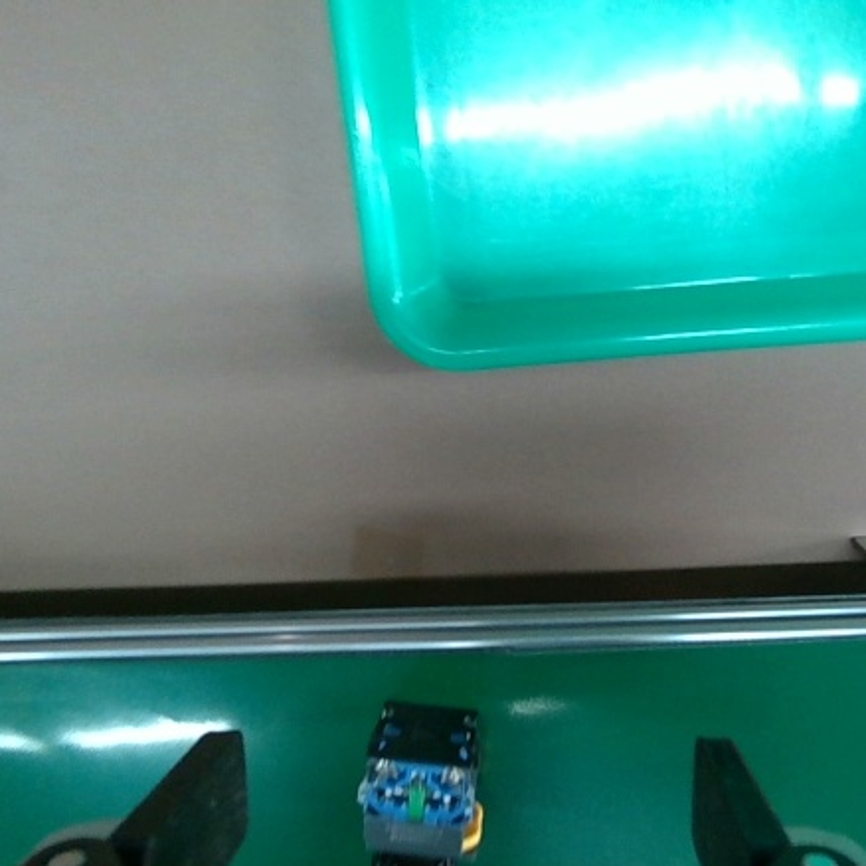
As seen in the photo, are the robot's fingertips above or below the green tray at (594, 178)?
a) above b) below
b
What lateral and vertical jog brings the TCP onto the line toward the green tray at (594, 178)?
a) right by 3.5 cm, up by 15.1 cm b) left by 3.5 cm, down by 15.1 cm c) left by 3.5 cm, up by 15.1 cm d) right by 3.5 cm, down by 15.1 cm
a
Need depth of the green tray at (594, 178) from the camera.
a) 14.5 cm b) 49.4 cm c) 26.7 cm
c
